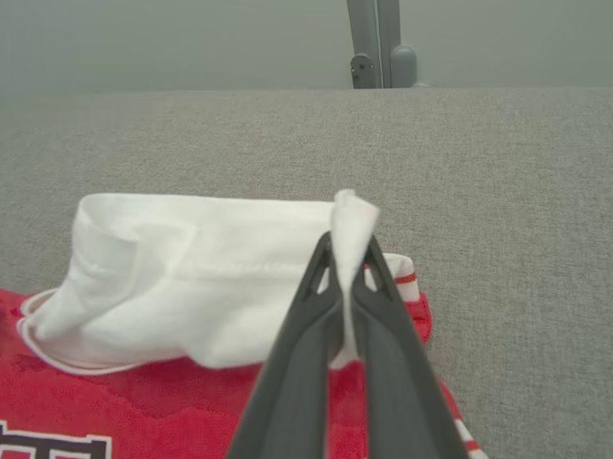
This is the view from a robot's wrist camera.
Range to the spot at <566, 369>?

Roughly 16.2 cm.

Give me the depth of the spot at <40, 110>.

Roughly 42.0 cm.

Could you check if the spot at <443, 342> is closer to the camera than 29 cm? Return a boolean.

True

